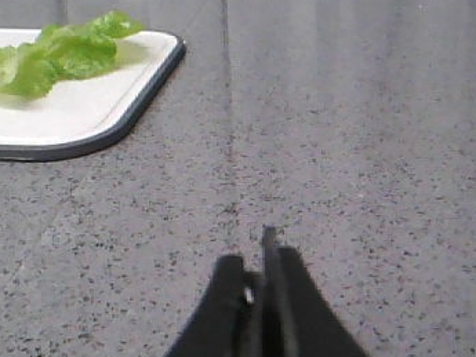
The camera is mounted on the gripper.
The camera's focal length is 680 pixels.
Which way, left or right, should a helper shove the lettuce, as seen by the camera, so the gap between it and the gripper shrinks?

Right.

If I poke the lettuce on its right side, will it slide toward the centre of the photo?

No.

